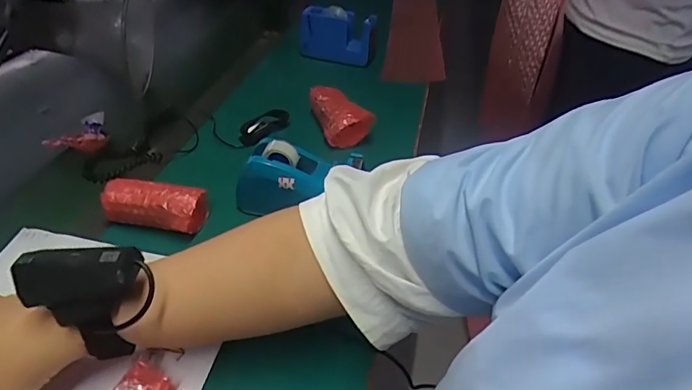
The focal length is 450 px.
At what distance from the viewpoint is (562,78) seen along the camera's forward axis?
0.954 m

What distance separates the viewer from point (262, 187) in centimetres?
48.4

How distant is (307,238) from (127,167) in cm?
35.9

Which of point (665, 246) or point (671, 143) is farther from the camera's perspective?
point (671, 143)

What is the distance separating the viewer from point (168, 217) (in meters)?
0.461

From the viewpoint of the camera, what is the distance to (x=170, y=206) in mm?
457

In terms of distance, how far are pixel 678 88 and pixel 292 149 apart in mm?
339

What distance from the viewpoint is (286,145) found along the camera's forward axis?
1.560 feet

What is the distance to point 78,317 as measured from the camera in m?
0.280

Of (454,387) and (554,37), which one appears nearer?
(454,387)

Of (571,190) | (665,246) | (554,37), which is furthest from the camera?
(554,37)

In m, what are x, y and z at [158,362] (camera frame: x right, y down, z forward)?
(-0.152, 0.135, 0.359)

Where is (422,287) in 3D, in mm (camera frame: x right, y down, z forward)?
(49, 60, 294)

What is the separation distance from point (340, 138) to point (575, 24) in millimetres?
621

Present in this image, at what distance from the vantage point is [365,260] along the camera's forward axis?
0.286m

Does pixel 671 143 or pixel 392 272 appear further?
pixel 392 272

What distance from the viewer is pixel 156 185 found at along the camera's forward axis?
0.474 m

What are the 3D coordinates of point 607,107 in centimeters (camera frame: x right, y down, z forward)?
(13.8, -4.6, 24.5)

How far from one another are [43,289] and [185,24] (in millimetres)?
1091

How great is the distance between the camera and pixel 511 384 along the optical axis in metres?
0.194

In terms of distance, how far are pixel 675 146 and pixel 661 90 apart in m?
0.039

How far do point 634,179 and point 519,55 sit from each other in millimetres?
688

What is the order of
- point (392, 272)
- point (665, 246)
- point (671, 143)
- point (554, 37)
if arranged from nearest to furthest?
point (665, 246) → point (671, 143) → point (392, 272) → point (554, 37)
